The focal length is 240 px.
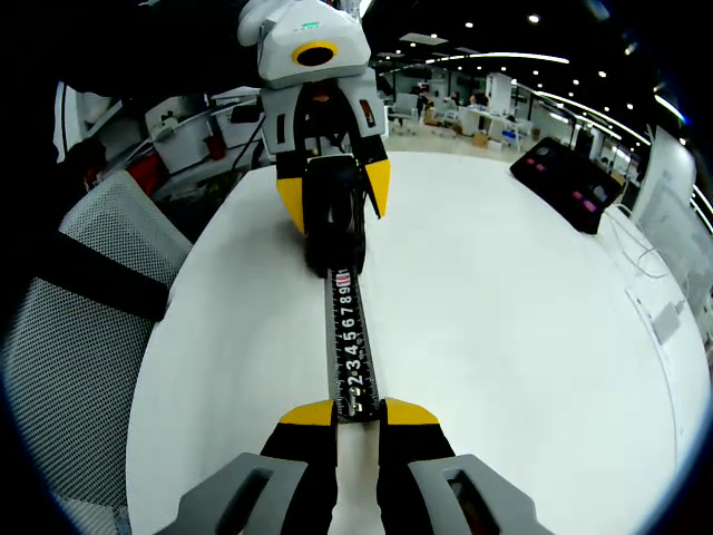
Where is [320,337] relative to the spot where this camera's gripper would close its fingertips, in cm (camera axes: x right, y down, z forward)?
(-3.1, -2.5, 3.7)

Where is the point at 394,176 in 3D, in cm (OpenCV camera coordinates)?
(5.9, -17.7, 35.3)

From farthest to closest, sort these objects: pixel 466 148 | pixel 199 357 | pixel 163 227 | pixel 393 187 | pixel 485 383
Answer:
pixel 466 148
pixel 393 187
pixel 163 227
pixel 199 357
pixel 485 383

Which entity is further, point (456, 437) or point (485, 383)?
point (485, 383)

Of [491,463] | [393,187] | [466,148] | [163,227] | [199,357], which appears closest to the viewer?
[491,463]

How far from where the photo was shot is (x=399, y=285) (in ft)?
0.63

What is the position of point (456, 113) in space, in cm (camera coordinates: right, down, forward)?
(192.3, -339.0, 345.1)

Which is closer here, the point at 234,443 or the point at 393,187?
the point at 234,443

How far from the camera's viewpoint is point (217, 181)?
117.6cm

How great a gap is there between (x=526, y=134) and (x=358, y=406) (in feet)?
18.57

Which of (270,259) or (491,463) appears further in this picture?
(270,259)

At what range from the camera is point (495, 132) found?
308.8 cm

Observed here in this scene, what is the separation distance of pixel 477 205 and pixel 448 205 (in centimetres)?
4.6

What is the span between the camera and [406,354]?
0.15 meters

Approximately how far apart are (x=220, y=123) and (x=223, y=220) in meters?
1.00

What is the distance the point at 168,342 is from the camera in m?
0.16

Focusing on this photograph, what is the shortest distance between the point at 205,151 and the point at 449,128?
4.41m

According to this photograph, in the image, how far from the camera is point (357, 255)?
0.613ft

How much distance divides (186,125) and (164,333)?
3.826 ft

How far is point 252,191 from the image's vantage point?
36.5 centimetres

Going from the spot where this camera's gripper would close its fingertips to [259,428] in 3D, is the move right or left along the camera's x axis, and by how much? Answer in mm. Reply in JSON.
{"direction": "left", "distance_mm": 66}

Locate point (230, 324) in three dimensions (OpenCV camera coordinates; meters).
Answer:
(-0.106, 0.033, 0.173)

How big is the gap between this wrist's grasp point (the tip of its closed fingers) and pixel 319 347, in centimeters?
4.9

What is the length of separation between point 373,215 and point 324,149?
95.1 centimetres

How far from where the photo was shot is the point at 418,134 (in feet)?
10.95

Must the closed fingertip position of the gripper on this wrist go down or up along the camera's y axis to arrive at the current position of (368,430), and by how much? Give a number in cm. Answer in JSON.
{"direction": "down", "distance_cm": 2.1}

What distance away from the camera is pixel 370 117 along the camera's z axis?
15.0 cm
